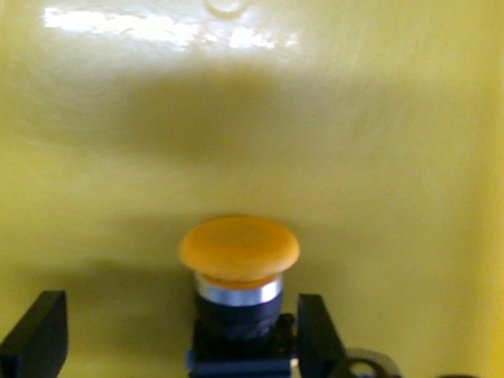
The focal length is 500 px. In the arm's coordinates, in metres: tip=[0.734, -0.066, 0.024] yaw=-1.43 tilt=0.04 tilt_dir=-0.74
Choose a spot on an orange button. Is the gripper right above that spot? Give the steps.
Orange button: at (240, 253)
Going straight down, the gripper lands at: (186, 290)
Gap right in the picture ≈ 0.018 m
Gap up in the picture ≈ 0.022 m
Picture right, in the arm's axes = (cos(yaw), sin(yaw)) = (cos(-1.43), sin(-1.43)) = (0.140, -0.990)
Picture up, in the arm's axes = (-sin(yaw), cos(yaw)) = (0.990, 0.140)
Move = gap right × picture right + gap up × picture up = 0.018 × (0.140, -0.990) + 0.022 × (0.990, 0.140) = (0.024, -0.015) m
New position = tip + move = (0.734, -0.066) + (0.024, -0.015) = (0.758, -0.081) m
Length of the move = √(0.024² + (-0.015)²) = 0.028 m
Lined up (within 0.02 m)? 0.028 ≥ 0.02, so no
